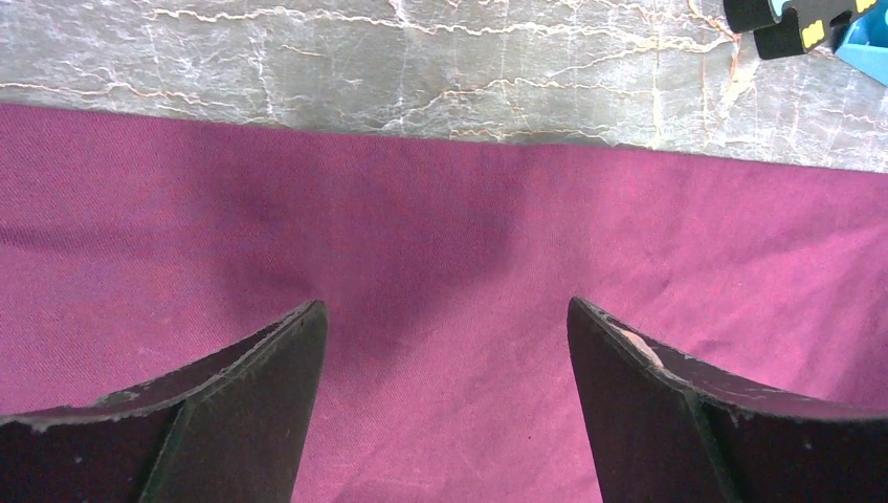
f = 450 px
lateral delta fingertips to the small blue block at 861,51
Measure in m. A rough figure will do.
Should be 0.17 metres right.
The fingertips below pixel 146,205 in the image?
Yes.
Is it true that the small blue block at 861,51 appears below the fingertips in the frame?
No.
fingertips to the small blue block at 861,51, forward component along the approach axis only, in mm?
About 97 millimetres.
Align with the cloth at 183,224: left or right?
Left, I think.
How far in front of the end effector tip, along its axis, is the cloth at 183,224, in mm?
Roughly 15 millimetres ahead of the tips.
